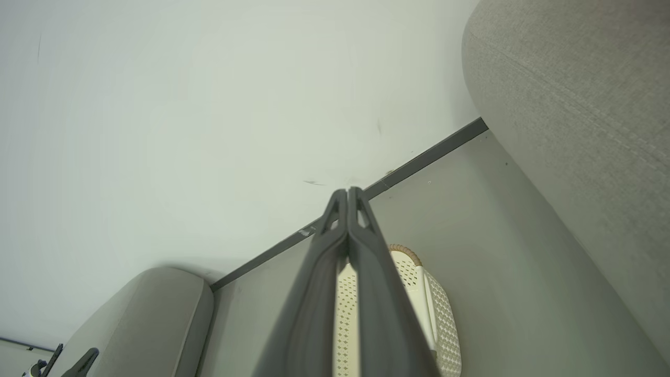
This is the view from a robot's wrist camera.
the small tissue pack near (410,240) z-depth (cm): not in the image
spatial distance point (546,35) to point (436,59) (cm): 32
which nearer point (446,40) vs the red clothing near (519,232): red clothing not found
